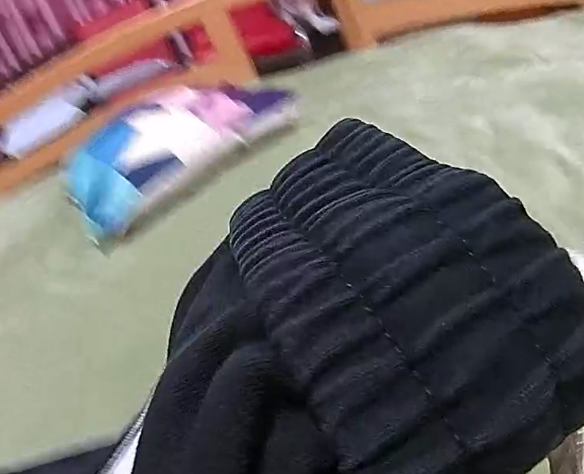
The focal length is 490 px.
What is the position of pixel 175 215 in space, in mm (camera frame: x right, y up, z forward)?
(-144, 29, 604)

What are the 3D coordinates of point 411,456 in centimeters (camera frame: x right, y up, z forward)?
(2.0, -3.4, 7.0)

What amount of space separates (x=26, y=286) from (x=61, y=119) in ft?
4.72

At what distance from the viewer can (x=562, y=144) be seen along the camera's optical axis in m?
0.47

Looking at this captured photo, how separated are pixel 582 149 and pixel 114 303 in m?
0.51

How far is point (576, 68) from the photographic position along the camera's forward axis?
0.69 meters

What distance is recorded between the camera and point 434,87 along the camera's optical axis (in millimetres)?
734

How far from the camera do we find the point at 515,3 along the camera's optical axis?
3.379ft

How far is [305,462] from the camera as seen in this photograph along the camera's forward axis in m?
0.07

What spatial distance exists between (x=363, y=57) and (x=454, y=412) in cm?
100.9

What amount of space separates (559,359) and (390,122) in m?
0.60

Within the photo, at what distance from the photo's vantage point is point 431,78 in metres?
0.78

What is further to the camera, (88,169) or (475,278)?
(88,169)

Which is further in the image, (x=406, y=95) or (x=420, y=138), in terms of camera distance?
(x=406, y=95)

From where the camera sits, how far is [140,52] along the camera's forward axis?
79.50 inches

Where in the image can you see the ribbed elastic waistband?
(422, 332)

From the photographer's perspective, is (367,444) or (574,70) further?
(574,70)

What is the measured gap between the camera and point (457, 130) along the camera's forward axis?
0.56 metres
